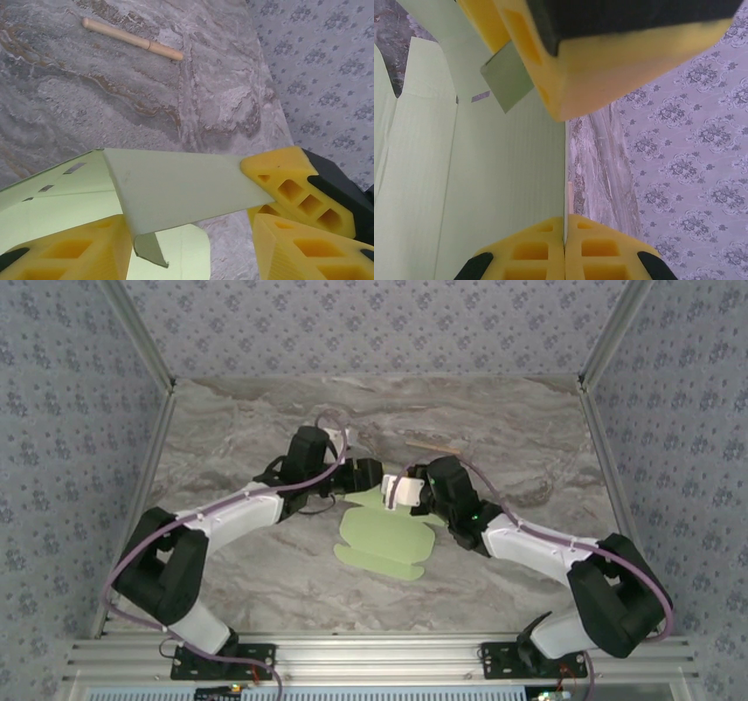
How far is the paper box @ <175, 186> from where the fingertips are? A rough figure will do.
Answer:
2 cm
